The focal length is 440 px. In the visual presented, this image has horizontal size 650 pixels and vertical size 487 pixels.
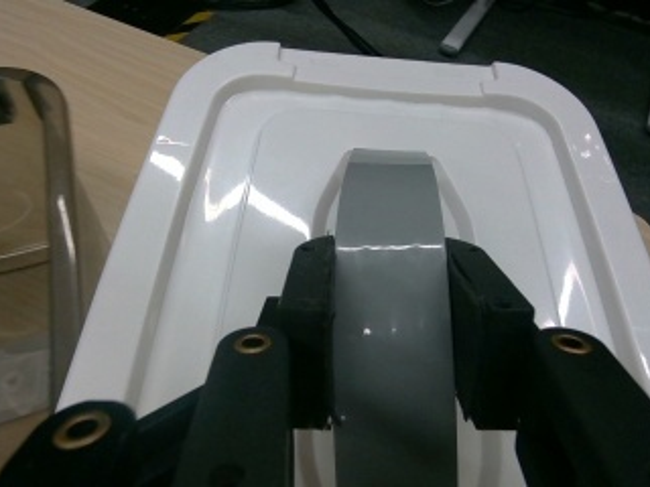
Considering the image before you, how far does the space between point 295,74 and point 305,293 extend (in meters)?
0.133

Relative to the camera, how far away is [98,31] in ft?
1.578

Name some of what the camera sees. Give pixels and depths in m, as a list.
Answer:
- smooth grey arched strap handle (391,254): 0.094 m
- lid (222,234): 0.158 m

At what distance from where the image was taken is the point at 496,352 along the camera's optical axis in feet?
0.251

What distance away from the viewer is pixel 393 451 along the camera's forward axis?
85 millimetres

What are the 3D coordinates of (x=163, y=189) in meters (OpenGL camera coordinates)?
(-0.055, 0.018, -0.153)

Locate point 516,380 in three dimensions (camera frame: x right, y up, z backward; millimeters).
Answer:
(35, -25, -78)

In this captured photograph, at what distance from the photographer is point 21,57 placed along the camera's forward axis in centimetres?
44.8

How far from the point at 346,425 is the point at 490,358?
0.031m

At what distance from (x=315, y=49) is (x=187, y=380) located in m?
1.597

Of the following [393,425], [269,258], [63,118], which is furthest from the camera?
[63,118]

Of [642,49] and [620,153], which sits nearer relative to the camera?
[620,153]

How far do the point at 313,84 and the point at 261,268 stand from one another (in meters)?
0.085

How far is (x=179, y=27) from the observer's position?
1.565 meters

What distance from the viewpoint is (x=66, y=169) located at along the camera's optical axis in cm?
20.4

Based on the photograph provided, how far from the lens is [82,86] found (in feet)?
1.409

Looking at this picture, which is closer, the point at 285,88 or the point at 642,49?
the point at 285,88

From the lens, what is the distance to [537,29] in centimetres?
173.2
